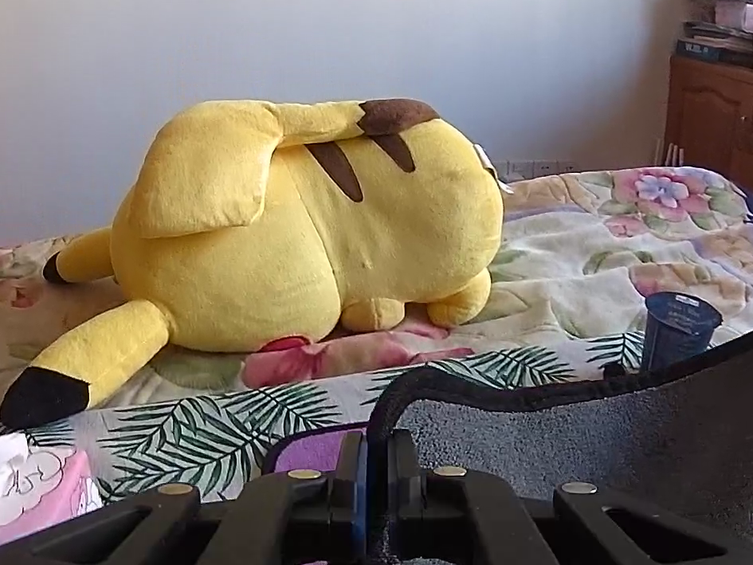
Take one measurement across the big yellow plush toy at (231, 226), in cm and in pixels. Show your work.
Physical size ≈ 22.0 cm
Edges: (202, 103), (260, 347)
Size in the image = √((260 − 202)² + (347 − 103)²) = 251 px
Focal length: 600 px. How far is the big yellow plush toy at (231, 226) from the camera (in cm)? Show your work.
Depth = focal length × physical size ÷ size in the image = 600 × 22.0 ÷ 251 = 52.6 cm
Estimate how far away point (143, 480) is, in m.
0.343
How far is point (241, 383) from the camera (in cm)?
47.4
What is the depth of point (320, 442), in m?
0.385
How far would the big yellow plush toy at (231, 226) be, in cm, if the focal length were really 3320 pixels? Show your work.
Depth = focal length × physical size ÷ size in the image = 3320 × 22.0 ÷ 251 = 291.0 cm
